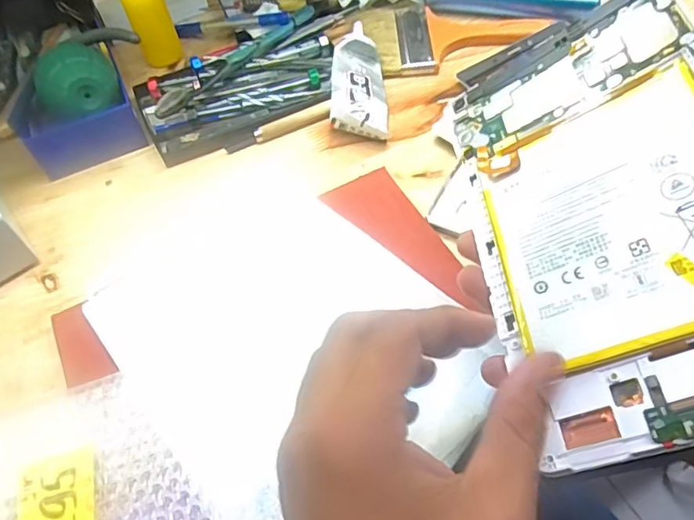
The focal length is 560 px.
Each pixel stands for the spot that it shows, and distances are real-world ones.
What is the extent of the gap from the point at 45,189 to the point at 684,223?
42.4 centimetres

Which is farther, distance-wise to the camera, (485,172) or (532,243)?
(485,172)

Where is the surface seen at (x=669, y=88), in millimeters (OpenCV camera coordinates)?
(136, -72, 237)

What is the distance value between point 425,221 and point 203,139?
0.622ft

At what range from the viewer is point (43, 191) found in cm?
43.2

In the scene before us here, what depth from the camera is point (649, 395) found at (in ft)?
0.651

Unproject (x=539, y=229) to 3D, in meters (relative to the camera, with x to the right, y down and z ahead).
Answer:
(0.085, -0.014, 0.248)

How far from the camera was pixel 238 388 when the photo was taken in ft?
1.068

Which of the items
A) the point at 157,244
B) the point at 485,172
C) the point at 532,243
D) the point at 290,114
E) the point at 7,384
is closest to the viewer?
the point at 532,243

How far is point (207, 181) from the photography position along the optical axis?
433 millimetres

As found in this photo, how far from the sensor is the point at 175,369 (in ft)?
1.082

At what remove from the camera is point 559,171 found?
0.838ft

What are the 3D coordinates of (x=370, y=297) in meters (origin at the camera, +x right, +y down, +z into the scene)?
(0.015, 0.024, 0.356)

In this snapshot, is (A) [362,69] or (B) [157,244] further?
(A) [362,69]

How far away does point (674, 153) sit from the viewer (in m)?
0.223

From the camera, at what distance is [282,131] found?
1.469 ft

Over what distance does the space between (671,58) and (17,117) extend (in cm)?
41.0

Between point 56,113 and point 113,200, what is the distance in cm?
7.6

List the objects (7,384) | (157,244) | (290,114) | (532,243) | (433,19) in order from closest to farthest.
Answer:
(532,243), (7,384), (157,244), (290,114), (433,19)

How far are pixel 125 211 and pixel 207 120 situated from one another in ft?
0.325

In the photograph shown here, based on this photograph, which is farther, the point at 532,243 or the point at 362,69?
the point at 362,69

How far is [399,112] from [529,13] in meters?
0.169

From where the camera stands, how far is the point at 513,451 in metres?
0.177
